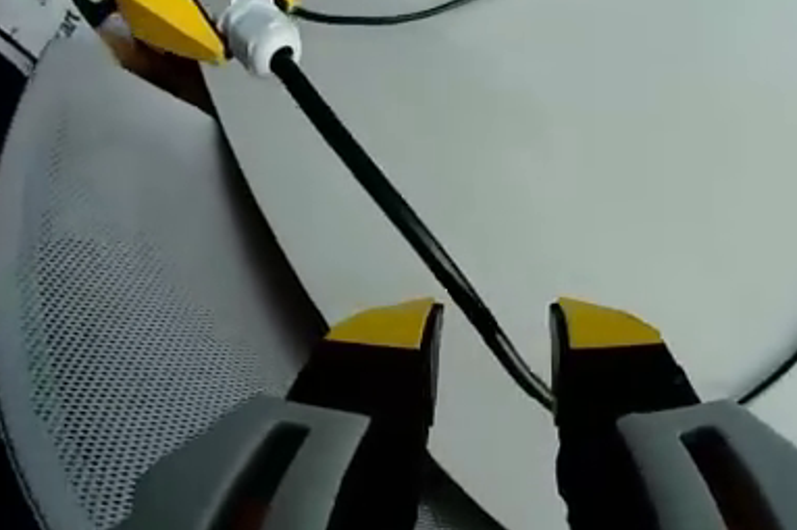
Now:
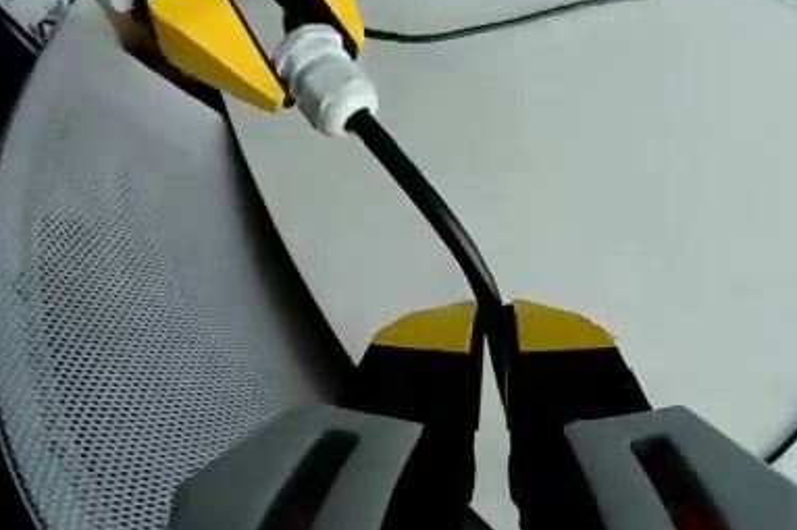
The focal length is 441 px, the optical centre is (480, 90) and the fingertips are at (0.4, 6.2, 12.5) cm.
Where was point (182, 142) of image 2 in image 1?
[174, 143]
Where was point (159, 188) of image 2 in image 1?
[152, 186]
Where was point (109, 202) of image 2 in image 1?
[104, 200]
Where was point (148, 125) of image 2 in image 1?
[142, 130]
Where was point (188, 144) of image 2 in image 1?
[180, 144]
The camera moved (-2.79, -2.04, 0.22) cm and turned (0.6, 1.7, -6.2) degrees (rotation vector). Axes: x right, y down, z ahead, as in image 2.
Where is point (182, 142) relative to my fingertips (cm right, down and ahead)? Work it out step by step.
In image 1: (174, 143)
Lens distortion: too large to triangulate
Depth by eye: about 26.7 cm
Right of the camera: about -21.7 cm
Down from the camera: about 3.8 cm
Offset = (right, down, depth) - fingertips = (-21.7, 3.8, 26.7) - (0.4, 6.2, 12.5) = (-22.1, -2.4, 14.2) cm
Between the fingers? no
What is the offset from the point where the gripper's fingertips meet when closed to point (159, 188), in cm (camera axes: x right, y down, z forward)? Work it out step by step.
In image 1: (152, 186)
Lens distortion: too large to triangulate
Depth by eye: about 22.1 cm
Right of the camera: about -20.4 cm
Down from the camera: about 6.2 cm
Offset = (right, down, depth) - fingertips = (-20.4, 6.2, 22.1) - (0.4, 6.2, 12.5) = (-20.8, 0.0, 9.6) cm
Between the fingers? no
